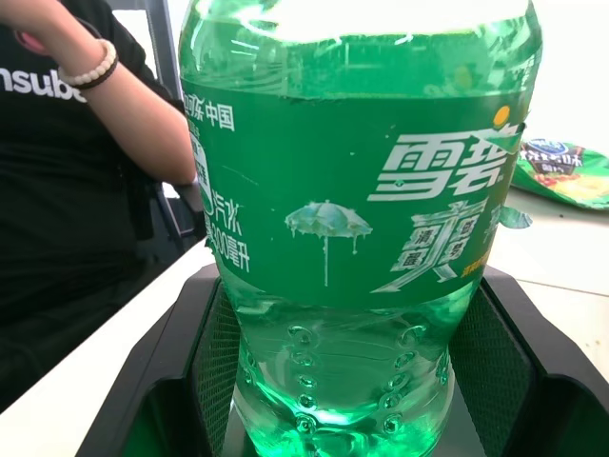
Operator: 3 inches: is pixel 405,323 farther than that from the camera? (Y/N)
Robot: N
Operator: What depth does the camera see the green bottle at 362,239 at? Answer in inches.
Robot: approximately 2 inches
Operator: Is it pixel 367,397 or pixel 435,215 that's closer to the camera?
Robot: pixel 435,215
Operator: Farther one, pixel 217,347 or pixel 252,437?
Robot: pixel 252,437
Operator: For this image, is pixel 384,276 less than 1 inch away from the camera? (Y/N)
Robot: N
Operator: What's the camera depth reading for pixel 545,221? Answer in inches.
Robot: approximately 15 inches
